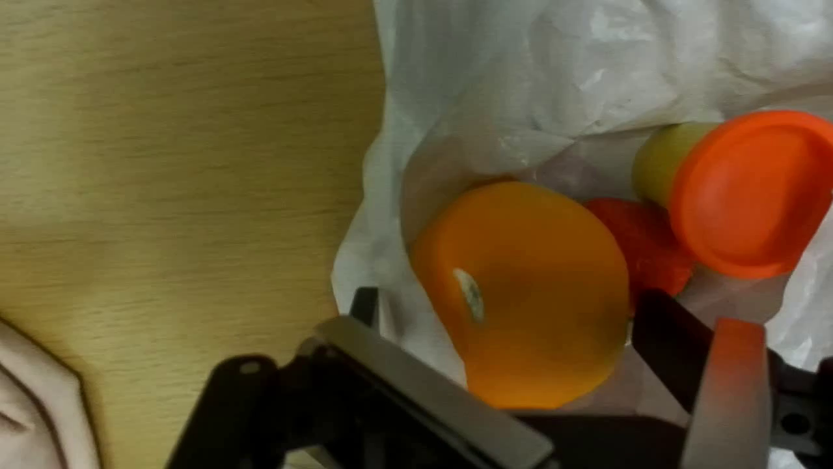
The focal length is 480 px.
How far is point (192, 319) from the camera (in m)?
0.229
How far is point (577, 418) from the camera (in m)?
0.094
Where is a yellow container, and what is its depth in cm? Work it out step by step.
Pixel: (751, 192)
Edge pixels: (732, 118), (732, 275)
Size in the image = 275 - 118 = 157 px
Real size ≈ 4.8 cm
Distance = focal length * real size / size in the image = 480 * 4.8 / 157 = 14.7 cm
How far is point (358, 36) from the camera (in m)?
0.186
